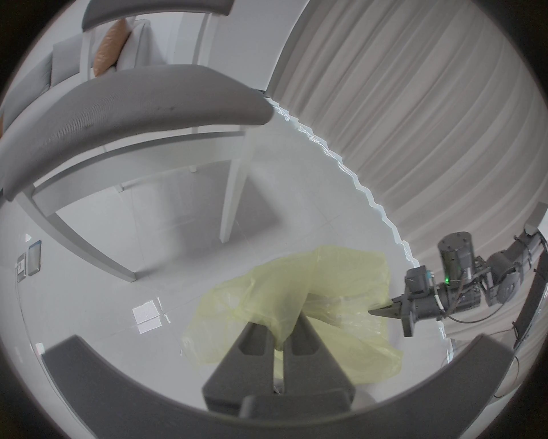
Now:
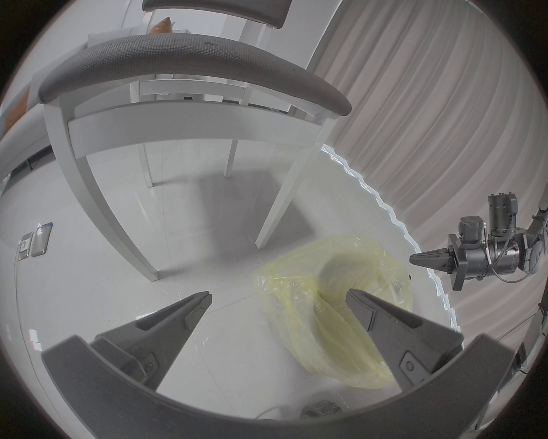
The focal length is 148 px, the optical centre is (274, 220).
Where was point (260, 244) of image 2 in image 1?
[223, 239]
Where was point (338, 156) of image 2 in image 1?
[316, 136]
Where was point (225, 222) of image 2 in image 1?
[191, 220]
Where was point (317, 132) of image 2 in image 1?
[242, 143]
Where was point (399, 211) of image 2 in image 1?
[377, 194]
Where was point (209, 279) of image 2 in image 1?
[178, 276]
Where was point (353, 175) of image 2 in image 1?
[332, 156]
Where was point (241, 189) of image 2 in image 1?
[207, 183]
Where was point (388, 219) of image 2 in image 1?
[365, 202]
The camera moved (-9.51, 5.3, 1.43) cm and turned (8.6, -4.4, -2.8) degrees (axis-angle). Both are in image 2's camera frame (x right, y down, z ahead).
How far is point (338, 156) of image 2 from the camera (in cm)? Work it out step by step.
In image 1: (316, 136)
Lens distortion: too large to triangulate
Estimated depth ≈ 138.1 cm
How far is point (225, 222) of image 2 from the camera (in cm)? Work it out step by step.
In image 1: (191, 220)
Lens distortion: too large to triangulate
Estimated depth ≈ 49.7 cm
